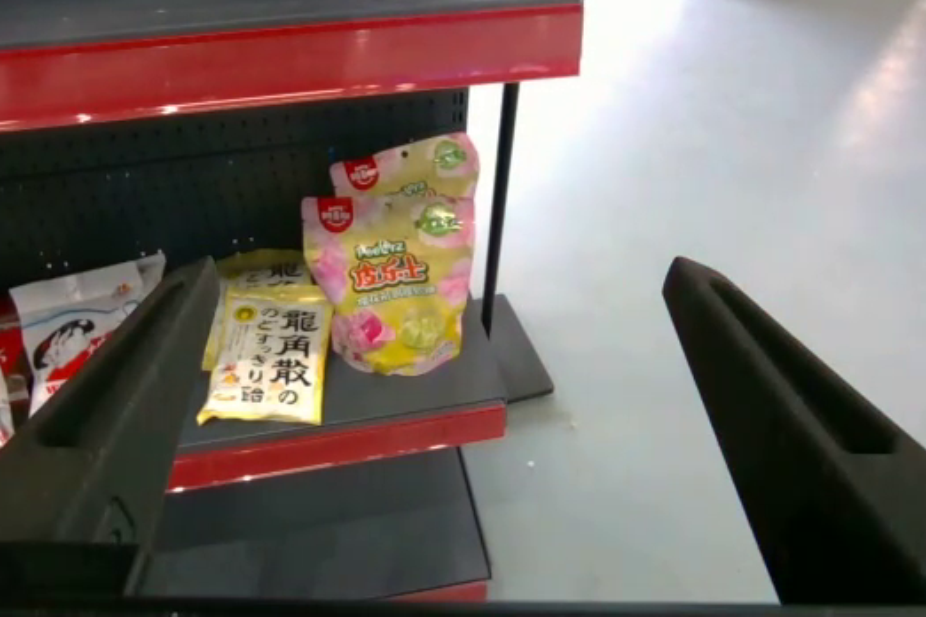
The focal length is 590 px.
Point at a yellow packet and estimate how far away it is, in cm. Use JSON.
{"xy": [266, 376], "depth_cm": 64.0}
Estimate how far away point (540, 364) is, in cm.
123.4
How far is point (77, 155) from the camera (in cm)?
67.0
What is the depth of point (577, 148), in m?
1.77
